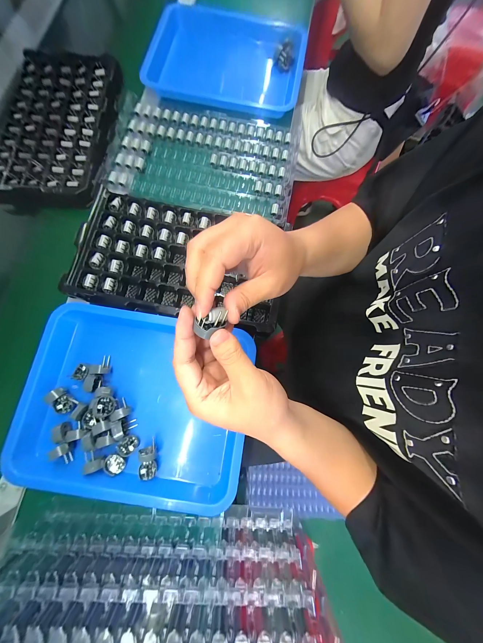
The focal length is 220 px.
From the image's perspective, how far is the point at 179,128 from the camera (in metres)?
0.44

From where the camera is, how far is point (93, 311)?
35.0 cm

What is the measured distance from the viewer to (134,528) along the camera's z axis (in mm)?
295

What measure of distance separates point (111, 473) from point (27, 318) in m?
1.11

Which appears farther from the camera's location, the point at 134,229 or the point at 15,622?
the point at 134,229

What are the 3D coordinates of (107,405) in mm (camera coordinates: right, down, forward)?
(-198, 124, 320)

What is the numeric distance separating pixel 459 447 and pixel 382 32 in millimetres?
706

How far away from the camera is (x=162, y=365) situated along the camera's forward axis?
0.39 m

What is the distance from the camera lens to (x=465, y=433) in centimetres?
16.0

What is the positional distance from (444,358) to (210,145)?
520mm

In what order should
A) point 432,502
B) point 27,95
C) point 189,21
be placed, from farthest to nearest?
point 189,21, point 27,95, point 432,502

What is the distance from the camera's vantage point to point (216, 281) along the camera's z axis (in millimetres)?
168

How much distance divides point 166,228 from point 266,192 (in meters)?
0.21

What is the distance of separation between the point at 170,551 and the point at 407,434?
0.995 feet

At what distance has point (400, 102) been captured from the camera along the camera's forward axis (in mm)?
590

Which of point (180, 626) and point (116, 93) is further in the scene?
point (116, 93)

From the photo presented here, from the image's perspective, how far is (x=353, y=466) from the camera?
248 millimetres

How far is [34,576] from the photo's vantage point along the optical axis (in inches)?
9.06

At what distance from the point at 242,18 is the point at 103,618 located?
3.340 feet

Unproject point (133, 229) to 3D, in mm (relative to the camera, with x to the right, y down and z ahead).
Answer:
(-195, -166, 392)

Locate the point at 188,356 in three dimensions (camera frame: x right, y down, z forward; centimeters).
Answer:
(-4.5, 2.9, 18.4)

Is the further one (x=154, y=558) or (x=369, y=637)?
(x=369, y=637)

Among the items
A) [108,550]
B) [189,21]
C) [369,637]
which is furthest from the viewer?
[369,637]
